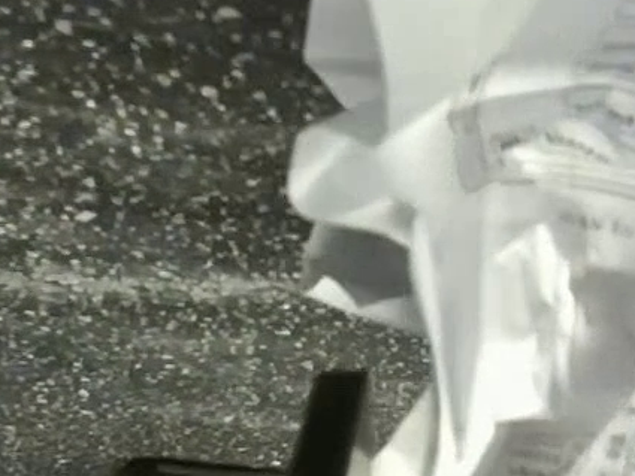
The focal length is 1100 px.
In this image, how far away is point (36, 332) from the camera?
1.003 feet

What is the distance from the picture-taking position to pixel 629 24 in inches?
6.10

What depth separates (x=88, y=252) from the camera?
26.0cm

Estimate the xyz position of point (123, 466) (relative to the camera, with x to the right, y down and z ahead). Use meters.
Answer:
(-0.070, 0.085, 0.415)

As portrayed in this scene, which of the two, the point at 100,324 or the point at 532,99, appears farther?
the point at 100,324

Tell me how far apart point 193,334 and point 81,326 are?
0.029 meters

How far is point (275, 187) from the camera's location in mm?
226

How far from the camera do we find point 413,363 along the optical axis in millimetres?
303

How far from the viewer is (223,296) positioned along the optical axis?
27.4 centimetres

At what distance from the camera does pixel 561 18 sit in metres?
0.154

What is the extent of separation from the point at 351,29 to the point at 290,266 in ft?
0.309

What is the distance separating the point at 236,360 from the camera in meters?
0.312

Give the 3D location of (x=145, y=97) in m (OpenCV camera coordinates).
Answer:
(-0.030, -0.025, 0.201)

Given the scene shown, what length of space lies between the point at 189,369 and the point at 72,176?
0.106 meters

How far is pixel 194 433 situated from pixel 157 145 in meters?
0.182

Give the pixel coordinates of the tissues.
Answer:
(543,208)
